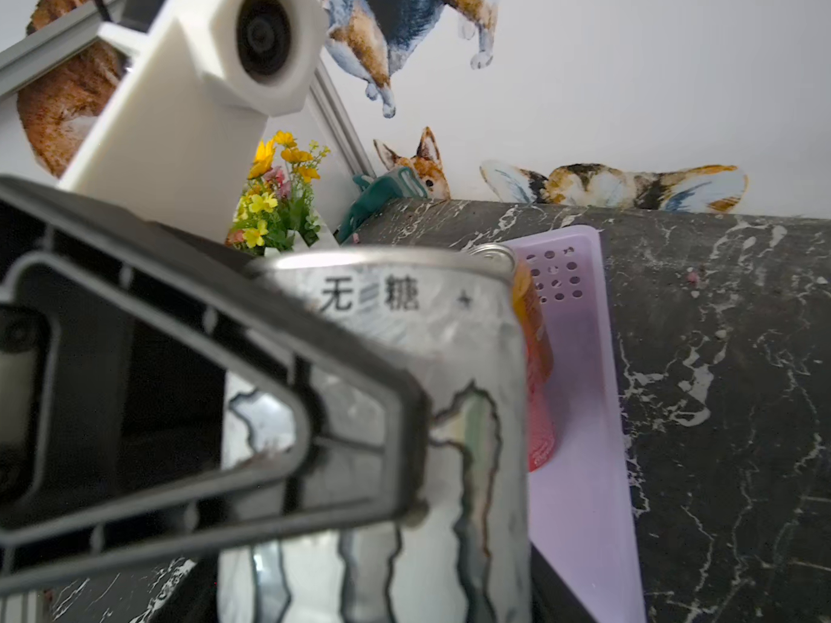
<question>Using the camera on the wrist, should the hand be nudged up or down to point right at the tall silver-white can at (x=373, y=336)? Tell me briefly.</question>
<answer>Go up.</answer>
